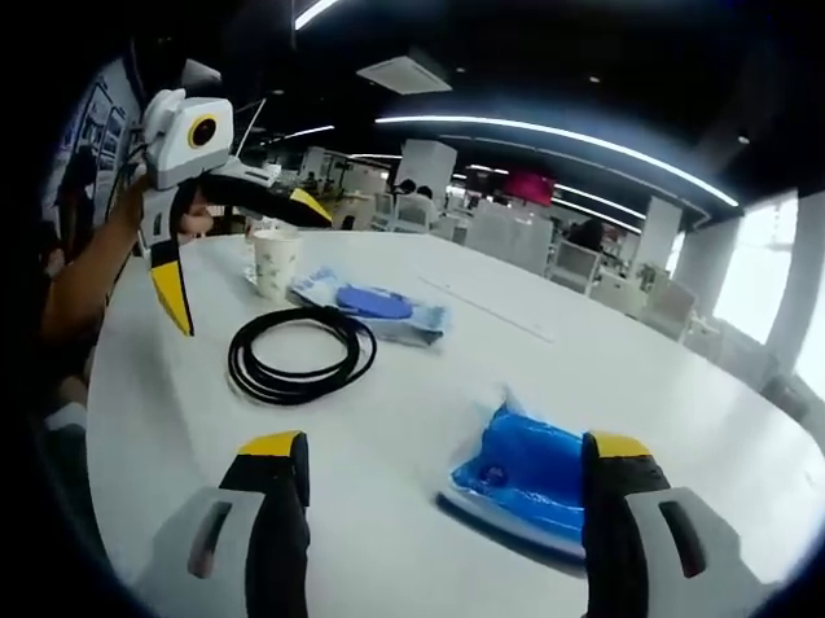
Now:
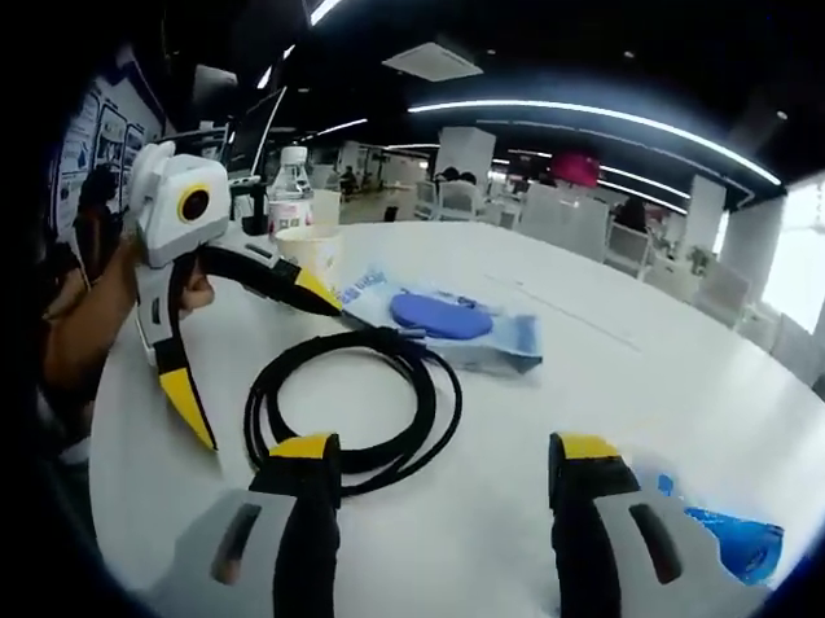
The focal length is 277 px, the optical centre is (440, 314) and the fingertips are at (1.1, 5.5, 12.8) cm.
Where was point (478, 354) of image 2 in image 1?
[398, 329]
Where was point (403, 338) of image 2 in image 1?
[343, 315]
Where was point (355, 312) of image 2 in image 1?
[308, 296]
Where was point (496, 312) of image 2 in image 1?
[418, 304]
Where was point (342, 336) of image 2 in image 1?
[297, 310]
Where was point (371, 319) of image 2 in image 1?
[319, 301]
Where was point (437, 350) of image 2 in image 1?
[366, 323]
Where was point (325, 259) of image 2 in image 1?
[289, 256]
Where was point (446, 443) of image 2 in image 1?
[362, 376]
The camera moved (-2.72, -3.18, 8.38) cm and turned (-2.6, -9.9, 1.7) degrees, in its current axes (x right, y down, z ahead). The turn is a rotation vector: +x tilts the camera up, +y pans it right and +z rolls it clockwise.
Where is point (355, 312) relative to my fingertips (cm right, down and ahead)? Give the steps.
In image 1: (308, 296)
Lens distortion: too large to triangulate
Depth: about 26.1 cm
Right of the camera: about -8.3 cm
Down from the camera: about -0.1 cm
Offset = (right, down, depth) - fingertips = (-8.3, -0.1, 26.1) - (1.1, 5.5, 12.8) = (-9.4, -5.6, 13.3) cm
Between the fingers? no
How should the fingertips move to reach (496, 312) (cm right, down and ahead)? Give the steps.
In image 1: (418, 304)
Lens distortion: small
Without the rotation = (418, 304) rotated by (2.6, 9.9, -1.7) degrees = (466, 291)
Shift in x = 466 - 496 = -30 px
Pixels from centre = 466 - 440 = 26 px
Depth = (focal length * move right - pixels from centre * move ahead) / shift = (277 * (-2.72) - 26 * 8.38) / (-30) = (-753.44 - 217.88) / (-30) = -971.32 / (-30) = 32.4 cm
Right of the camera = (x - centre x) * depth / focal length = (496 - 440) * 32.4 / 277 = 6.6 cm
Down from the camera = (y - centre y) * depth / focal length = (312 - 314) * 32.4 / 277 = -0.2 cm
Offset = (right, down, depth) - fingertips = (6.6, -0.2, 32.4) - (1.1, 5.5, 12.8) = (5.5, -5.7, 19.6) cm
Between the fingers? no
